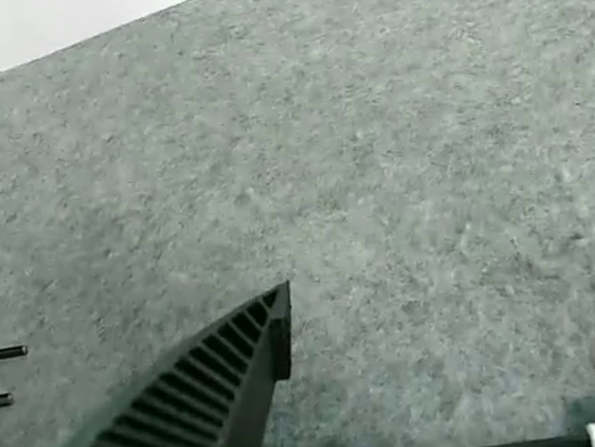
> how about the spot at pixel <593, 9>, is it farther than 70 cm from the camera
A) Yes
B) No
B) No
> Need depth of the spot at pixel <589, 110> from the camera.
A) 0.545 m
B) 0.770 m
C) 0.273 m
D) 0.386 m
C) 0.273 m
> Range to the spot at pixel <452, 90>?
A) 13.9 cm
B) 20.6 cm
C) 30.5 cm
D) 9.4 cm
C) 30.5 cm
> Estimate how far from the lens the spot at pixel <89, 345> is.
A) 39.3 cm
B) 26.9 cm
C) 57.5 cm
B) 26.9 cm
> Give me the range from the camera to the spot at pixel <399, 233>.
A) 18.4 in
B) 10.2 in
B) 10.2 in
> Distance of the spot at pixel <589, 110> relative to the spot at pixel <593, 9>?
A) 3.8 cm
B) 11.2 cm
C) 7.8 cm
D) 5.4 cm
C) 7.8 cm
